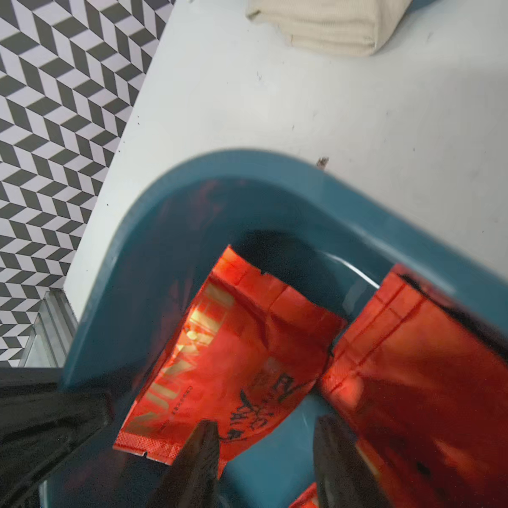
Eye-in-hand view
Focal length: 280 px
Straight-line range from the fingertips to the cloth @ (330, 21): 23cm.
